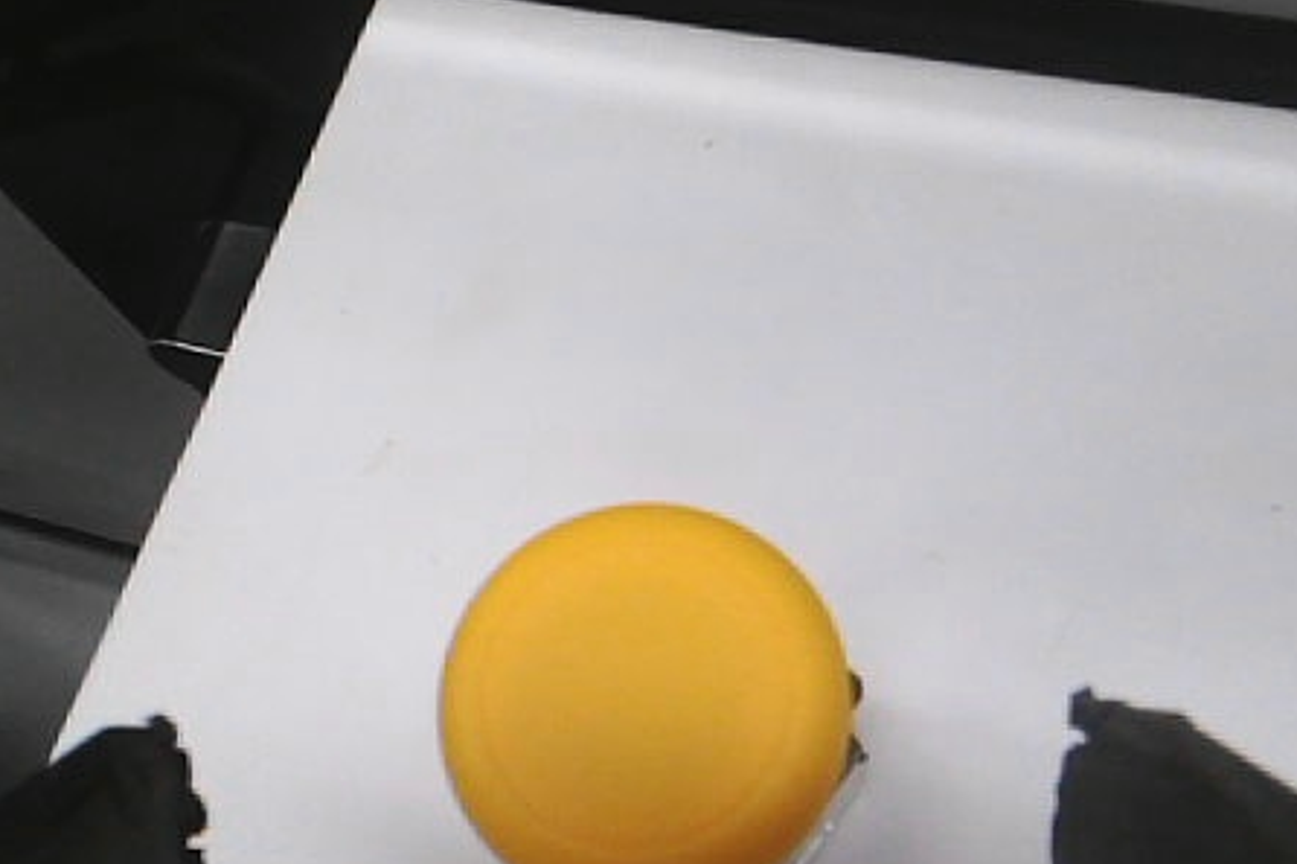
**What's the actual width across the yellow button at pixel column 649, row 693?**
3.7 cm

